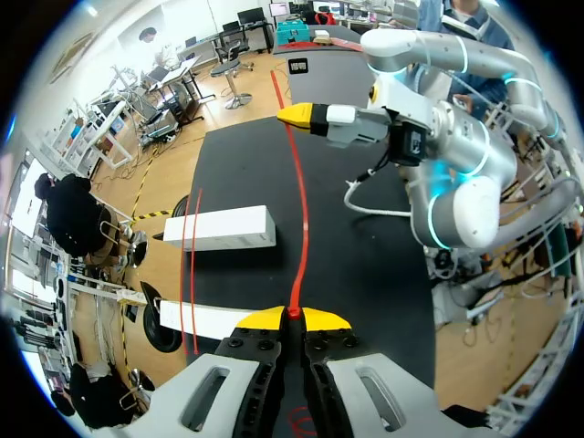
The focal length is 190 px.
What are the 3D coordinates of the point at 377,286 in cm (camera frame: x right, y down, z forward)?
(19.7, 15.0, 42.7)

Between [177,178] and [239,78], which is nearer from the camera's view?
[177,178]

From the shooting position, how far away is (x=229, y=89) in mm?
2257

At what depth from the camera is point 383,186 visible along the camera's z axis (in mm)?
526

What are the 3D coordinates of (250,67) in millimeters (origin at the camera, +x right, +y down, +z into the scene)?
(-784, -2690, 2412)

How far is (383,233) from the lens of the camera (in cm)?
47.6

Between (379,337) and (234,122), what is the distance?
2257mm

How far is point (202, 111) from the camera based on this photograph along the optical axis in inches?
82.93

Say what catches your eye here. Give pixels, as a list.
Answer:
- red tape [305,216]

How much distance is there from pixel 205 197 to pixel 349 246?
459 mm

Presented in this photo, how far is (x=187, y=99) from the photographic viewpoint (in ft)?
6.935

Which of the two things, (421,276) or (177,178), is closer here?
(421,276)

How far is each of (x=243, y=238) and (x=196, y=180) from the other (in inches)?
13.94

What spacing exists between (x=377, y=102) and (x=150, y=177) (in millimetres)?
2440

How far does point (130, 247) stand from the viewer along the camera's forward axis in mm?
1357

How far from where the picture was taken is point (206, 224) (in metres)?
0.408

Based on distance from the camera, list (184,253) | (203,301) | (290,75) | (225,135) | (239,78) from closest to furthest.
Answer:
(203,301)
(184,253)
(225,135)
(290,75)
(239,78)

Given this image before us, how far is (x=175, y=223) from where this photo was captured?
0.420 metres
